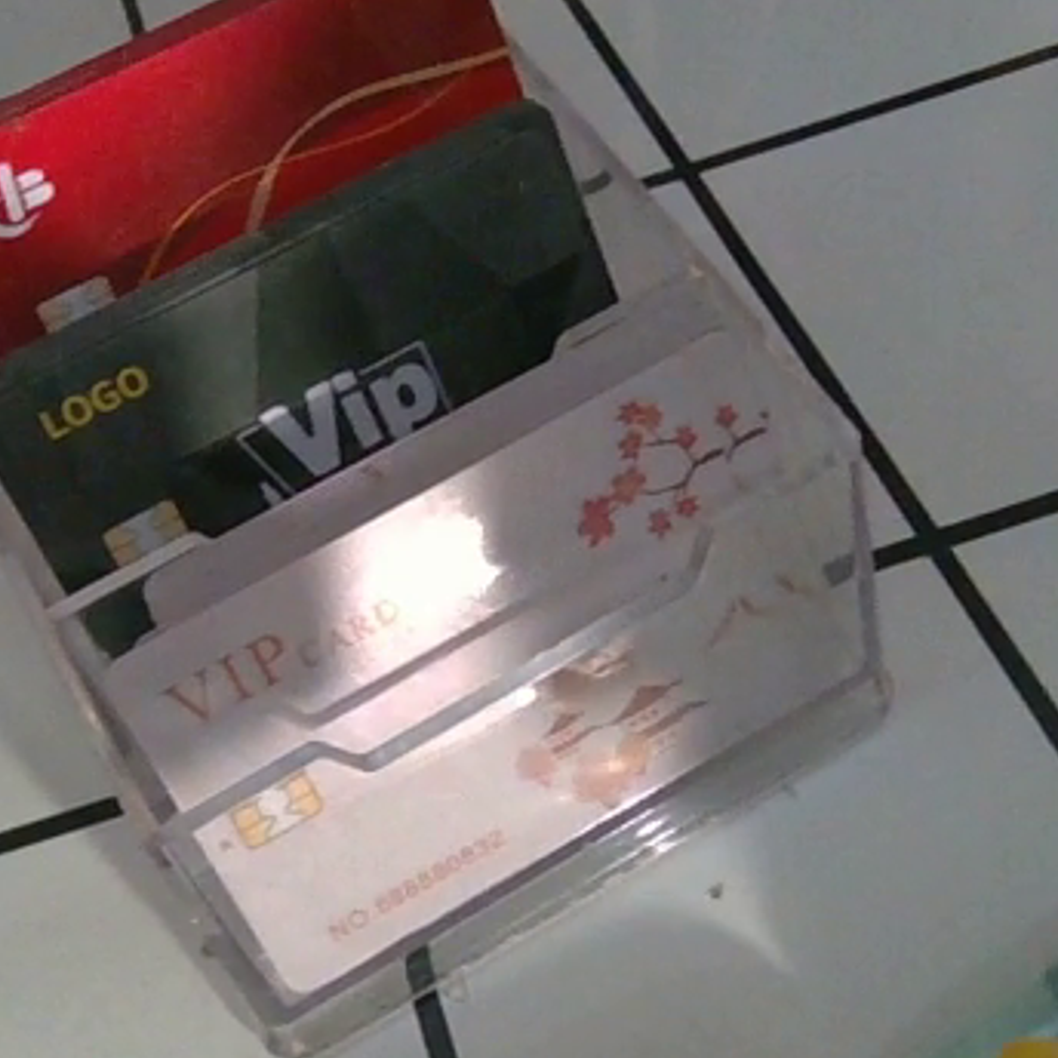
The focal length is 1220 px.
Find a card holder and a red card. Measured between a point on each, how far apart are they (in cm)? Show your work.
Card holder: at (419, 702), depth ≈ 15.9 cm
Red card: at (121, 173), depth ≈ 17.0 cm
Offset in the image plane ≈ 8.5 cm
Depth offset = 17.0 − 15.9 = 1.1 cm
Straight-line distance = √(offset in the image plane² + depth offset²) = √(8.5² + 1.1²) = 8.6 cm
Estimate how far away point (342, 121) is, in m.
0.176
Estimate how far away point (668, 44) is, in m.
0.270
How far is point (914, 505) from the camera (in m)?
0.200
